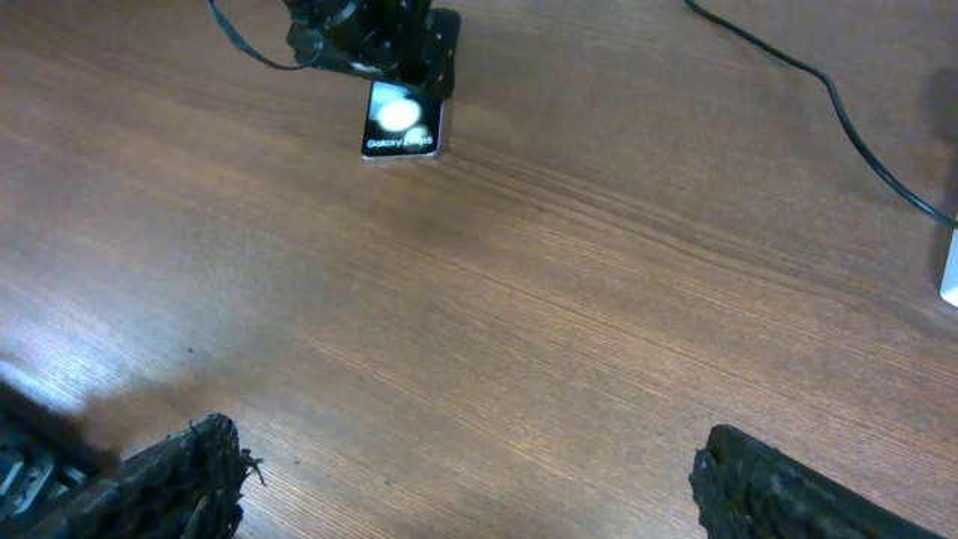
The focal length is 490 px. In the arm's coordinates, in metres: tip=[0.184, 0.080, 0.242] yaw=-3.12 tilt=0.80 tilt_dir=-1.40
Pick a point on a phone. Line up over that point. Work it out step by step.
Phone: at (404, 113)
Where the gripper would land: (535, 452)
Gap right in the picture ≈ -0.105 m
Gap up in the picture ≈ 0.284 m
Picture right, in the arm's axes = (cos(yaw), sin(yaw)) = (cos(-3.12), sin(-3.12)) = (-1.000, -0.022)
Picture up, in the arm's axes = (-sin(yaw), cos(yaw)) = (0.022, -1.000)
Move = gap right * picture right + gap up * picture up = -0.105 * (-1.000, -0.022) + 0.284 * (0.022, -1.000) = (0.111, -0.282) m
Goal = tip + move = (0.184, 0.080) + (0.111, -0.282) = (0.295, -0.202) m
Length of the move = sqrt(0.111^2 + (-0.282)^2) = 0.303 m
Lined up to begin with (within 0.02 m)? 0.303 >= 0.02, so no
